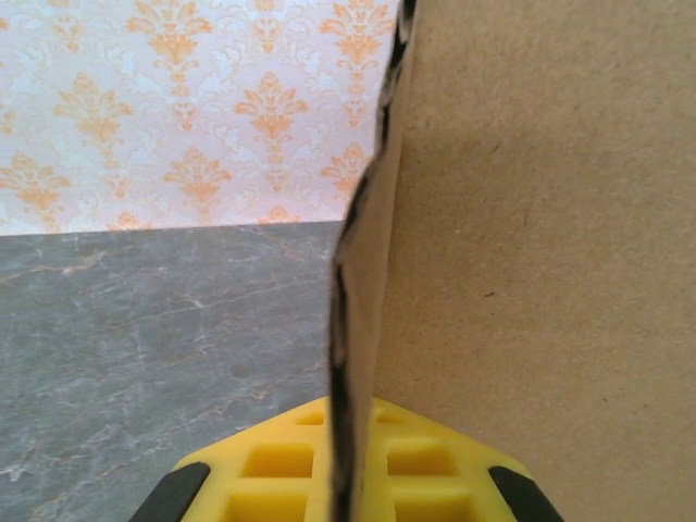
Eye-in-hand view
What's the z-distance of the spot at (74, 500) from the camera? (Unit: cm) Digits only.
20.6

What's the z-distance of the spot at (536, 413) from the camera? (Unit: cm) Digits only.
9.6

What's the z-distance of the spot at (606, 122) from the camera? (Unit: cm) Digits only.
7.3

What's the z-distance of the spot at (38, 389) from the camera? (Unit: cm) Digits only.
25.3

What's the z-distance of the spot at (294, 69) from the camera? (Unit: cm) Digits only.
34.4

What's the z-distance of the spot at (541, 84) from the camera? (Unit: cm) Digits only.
7.2

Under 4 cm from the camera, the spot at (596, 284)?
No.

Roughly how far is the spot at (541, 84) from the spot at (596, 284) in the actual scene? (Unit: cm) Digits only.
4.0

